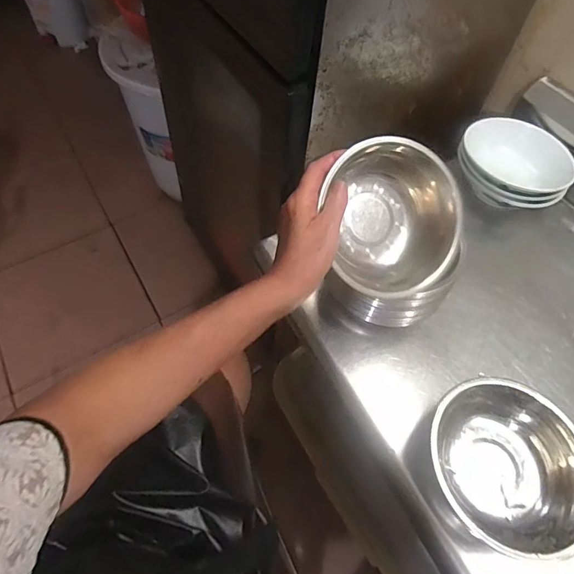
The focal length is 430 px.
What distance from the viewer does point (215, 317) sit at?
0.35m

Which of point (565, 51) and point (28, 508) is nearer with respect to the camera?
point (28, 508)

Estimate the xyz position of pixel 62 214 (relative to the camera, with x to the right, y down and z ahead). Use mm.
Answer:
(-756, -256, 1420)

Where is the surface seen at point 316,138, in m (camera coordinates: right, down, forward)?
(0.041, -0.207, 0.570)

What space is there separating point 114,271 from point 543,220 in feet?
3.63

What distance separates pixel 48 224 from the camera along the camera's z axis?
4.611 ft

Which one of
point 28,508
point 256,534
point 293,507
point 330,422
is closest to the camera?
point 28,508

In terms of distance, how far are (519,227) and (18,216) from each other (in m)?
1.43

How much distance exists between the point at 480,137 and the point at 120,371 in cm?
58.9

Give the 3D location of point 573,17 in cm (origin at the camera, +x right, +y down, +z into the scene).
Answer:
(40.6, -38.5, 57.3)

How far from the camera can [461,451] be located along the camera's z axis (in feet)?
1.67

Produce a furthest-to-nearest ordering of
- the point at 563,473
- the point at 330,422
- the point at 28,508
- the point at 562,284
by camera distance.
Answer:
the point at 330,422 → the point at 562,284 → the point at 563,473 → the point at 28,508

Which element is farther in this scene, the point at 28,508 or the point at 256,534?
the point at 256,534

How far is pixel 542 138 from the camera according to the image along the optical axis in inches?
24.42

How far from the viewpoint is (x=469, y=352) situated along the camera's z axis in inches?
21.34

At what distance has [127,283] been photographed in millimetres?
1311

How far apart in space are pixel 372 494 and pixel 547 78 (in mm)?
739

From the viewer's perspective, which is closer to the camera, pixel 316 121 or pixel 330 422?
pixel 316 121

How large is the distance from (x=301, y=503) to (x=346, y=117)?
35.37 inches

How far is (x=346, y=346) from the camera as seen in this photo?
0.54 meters

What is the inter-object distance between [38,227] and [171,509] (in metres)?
1.20

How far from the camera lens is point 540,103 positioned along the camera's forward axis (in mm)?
644

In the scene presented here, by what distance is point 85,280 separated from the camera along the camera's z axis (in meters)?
1.25
